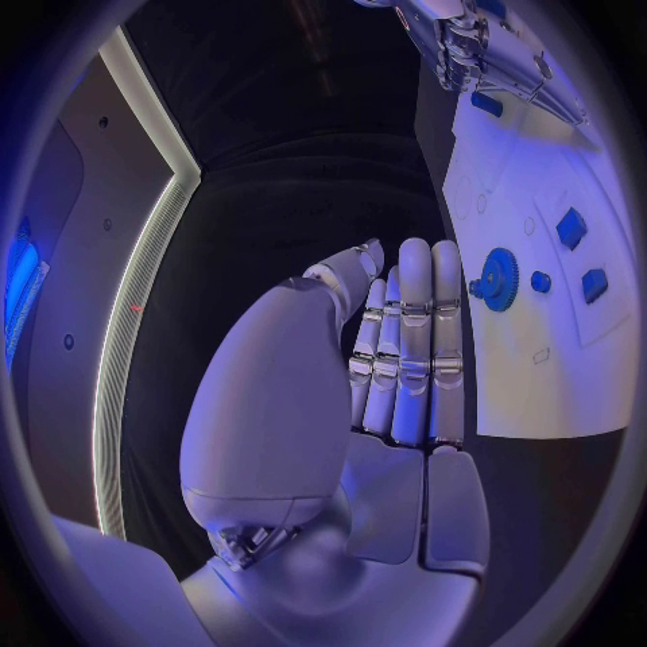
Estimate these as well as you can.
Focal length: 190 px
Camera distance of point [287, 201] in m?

0.772 m

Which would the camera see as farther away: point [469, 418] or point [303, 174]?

point [303, 174]

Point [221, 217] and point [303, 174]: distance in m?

0.501 m

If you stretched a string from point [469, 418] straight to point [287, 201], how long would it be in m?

0.893 m

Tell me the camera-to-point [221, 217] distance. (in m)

0.878 m

